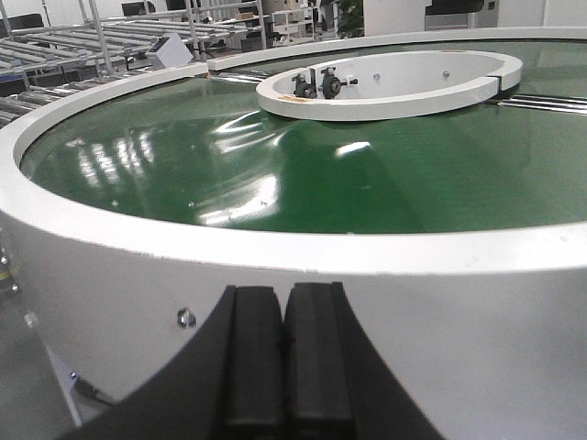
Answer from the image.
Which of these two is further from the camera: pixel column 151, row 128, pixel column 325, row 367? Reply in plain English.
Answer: Seen from the camera, of pixel column 151, row 128 and pixel column 325, row 367 the further one is pixel column 151, row 128.
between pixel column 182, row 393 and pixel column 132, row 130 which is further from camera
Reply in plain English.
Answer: Ranking pixel column 182, row 393 and pixel column 132, row 130 by depth, the farther comes out as pixel column 132, row 130.
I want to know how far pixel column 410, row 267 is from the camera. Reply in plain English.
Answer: Seen from the camera, pixel column 410, row 267 lies at a depth of 335 millimetres.
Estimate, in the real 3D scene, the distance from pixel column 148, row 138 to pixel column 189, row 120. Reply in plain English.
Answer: In the real scene, pixel column 148, row 138 and pixel column 189, row 120 are separated by 132 millimetres, point to point.
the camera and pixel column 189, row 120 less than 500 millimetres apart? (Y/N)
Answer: N.
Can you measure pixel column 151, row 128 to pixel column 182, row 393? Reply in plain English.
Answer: Pixel column 182, row 393 lies at a distance from pixel column 151, row 128 of about 942 millimetres.
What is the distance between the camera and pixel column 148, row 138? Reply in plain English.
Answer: Relative to the camera, pixel column 148, row 138 sits at a depth of 898 millimetres.
